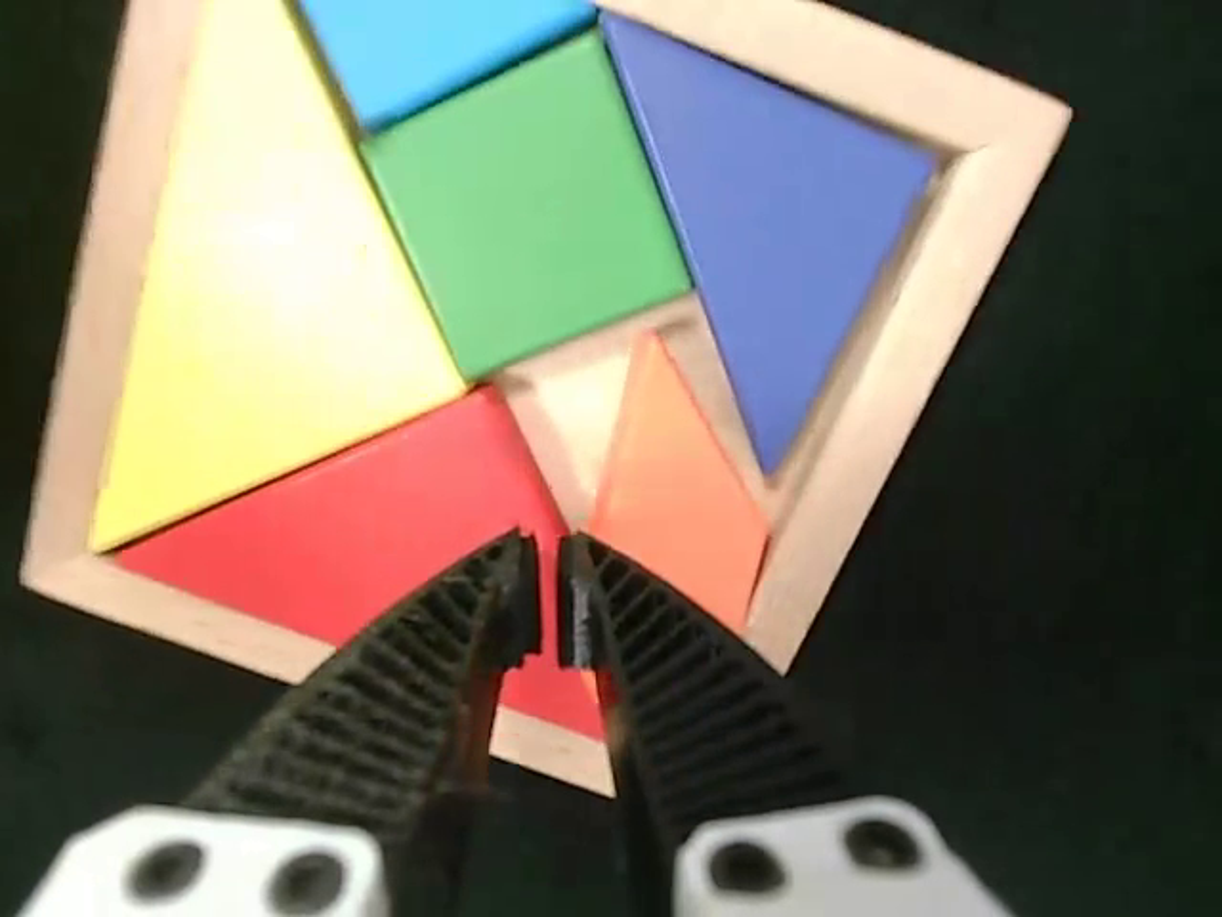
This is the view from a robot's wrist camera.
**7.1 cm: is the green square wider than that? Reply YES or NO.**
NO

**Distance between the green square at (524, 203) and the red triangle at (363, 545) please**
5.9 cm

